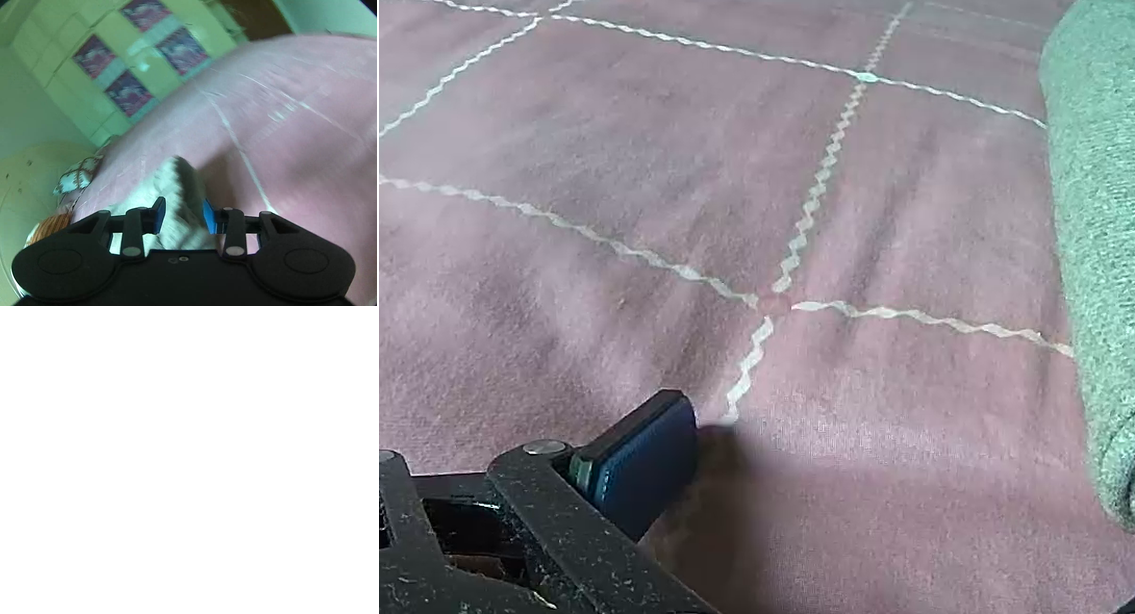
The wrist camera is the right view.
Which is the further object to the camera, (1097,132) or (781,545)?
(1097,132)

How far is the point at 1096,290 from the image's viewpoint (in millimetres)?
150

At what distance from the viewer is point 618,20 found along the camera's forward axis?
1.132ft

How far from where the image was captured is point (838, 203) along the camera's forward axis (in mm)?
225

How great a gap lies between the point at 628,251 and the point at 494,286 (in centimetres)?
3.6

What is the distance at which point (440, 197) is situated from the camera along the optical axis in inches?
8.23

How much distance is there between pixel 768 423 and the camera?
0.15 m

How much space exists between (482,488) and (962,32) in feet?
1.14

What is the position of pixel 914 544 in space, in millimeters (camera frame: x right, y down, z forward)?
(25, 41, 128)

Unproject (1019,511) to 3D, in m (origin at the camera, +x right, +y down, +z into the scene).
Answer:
(0.046, 0.038, 0.133)

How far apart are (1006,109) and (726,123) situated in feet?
0.37

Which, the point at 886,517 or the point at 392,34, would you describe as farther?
the point at 392,34

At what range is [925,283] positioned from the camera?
0.643ft

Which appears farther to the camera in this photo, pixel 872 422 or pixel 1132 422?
pixel 872 422

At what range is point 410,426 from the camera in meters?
0.14

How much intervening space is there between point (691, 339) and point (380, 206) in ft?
0.34

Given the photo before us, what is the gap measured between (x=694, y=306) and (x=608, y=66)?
0.517 ft

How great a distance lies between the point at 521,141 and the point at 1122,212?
18.1cm

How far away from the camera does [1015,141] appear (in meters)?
0.27

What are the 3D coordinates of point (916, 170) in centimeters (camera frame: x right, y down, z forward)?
(5.1, -4.4, 24.6)

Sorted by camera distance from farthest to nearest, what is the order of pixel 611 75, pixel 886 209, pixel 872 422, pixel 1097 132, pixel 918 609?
pixel 611 75, pixel 886 209, pixel 1097 132, pixel 872 422, pixel 918 609

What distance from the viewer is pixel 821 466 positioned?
0.14 meters

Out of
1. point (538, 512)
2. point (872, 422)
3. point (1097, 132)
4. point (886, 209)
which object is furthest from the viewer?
point (886, 209)
